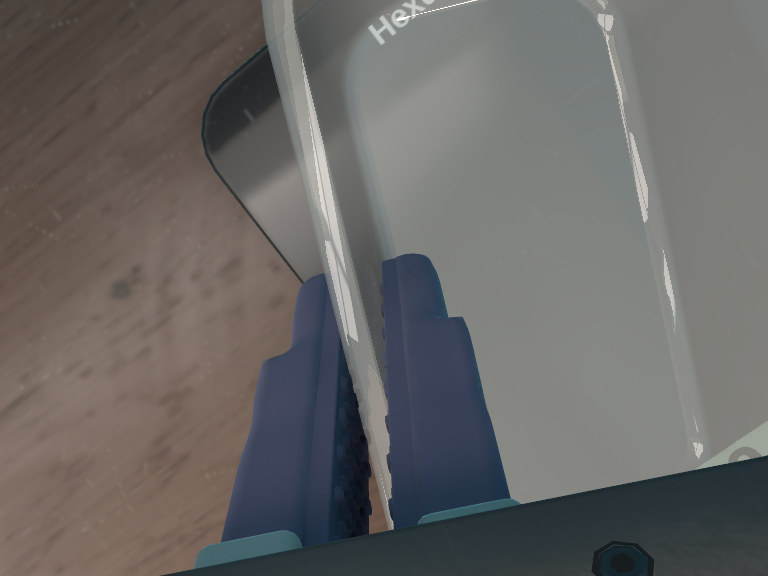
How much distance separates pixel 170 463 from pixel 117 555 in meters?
0.041

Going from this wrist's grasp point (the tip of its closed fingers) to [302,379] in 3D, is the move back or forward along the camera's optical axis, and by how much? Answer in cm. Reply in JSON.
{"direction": "back", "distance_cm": 3.9}

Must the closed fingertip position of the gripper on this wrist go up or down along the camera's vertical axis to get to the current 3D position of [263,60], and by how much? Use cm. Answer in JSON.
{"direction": "up", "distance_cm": 7.3}

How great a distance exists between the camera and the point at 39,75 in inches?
9.49

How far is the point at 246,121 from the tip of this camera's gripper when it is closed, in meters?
0.095

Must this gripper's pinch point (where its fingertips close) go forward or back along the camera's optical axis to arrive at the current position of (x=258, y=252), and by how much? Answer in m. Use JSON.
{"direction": "forward", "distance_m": 0.088}

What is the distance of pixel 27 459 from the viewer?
0.841ft

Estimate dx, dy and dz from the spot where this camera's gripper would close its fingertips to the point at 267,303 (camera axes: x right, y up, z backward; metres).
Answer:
(-0.038, -0.002, -0.090)

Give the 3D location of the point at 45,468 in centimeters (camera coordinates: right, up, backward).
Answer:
(-12.3, -6.5, -25.6)

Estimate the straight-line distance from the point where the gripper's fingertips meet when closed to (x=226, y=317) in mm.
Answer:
106

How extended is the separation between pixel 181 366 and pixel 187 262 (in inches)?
1.44

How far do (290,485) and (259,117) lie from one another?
0.493ft

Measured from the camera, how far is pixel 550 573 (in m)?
0.057

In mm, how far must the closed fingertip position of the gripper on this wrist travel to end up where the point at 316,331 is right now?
28

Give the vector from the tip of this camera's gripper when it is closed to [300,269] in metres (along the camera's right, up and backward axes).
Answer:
(-0.024, 0.009, -0.069)

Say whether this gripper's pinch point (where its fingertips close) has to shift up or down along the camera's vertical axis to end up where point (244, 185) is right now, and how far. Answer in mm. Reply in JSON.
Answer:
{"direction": "up", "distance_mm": 35}

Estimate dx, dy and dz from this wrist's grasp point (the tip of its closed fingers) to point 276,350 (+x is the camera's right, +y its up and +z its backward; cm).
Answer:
(-3.5, -1.8, -9.1)

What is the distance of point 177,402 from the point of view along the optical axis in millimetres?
249

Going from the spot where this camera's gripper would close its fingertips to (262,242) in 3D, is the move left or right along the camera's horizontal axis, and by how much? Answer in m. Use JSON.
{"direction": "left", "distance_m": 0.039}

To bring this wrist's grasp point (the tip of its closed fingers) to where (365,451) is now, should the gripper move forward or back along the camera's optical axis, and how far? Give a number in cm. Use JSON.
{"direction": "back", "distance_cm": 3.2}
